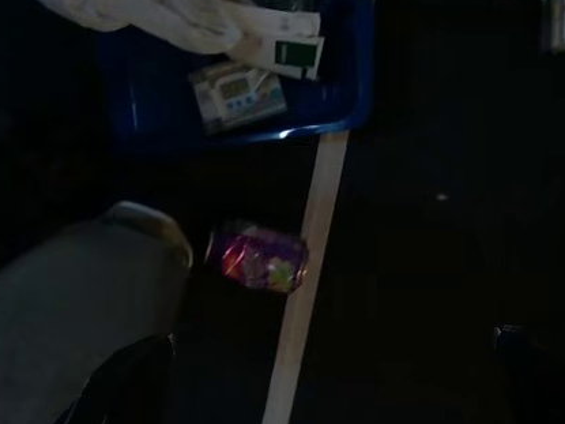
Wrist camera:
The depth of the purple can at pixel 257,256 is 56.0 cm.
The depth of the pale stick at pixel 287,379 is 62.9 cm.
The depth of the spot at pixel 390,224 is 61.7 cm.
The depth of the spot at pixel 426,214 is 61.9 cm.
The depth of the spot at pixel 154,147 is 58.3 cm.
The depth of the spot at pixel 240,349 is 62.4 cm.
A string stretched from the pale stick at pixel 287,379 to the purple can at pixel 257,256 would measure 16.9 cm.
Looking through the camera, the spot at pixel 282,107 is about 56.9 cm away.
